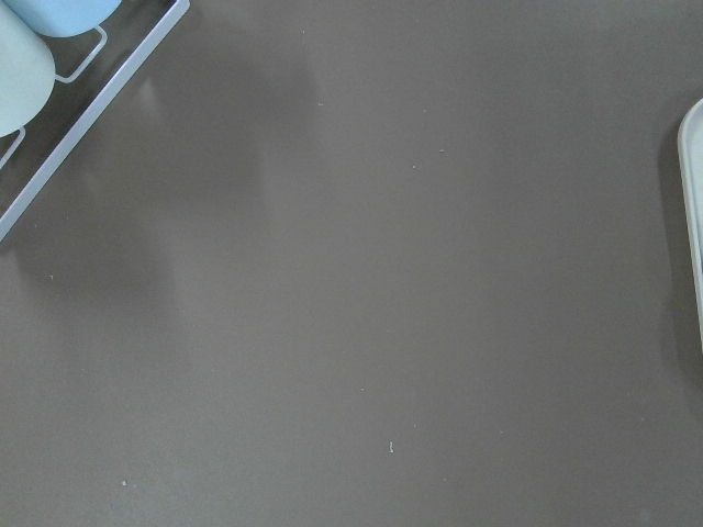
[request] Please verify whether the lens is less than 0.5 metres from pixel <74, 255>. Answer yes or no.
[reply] yes
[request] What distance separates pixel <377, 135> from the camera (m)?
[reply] 0.357 metres
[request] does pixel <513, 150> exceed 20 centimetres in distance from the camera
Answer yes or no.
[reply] yes
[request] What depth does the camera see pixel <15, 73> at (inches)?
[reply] 10.3 inches
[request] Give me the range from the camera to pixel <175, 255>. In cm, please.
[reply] 35.9 centimetres
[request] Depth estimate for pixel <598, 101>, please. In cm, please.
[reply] 35.3 centimetres
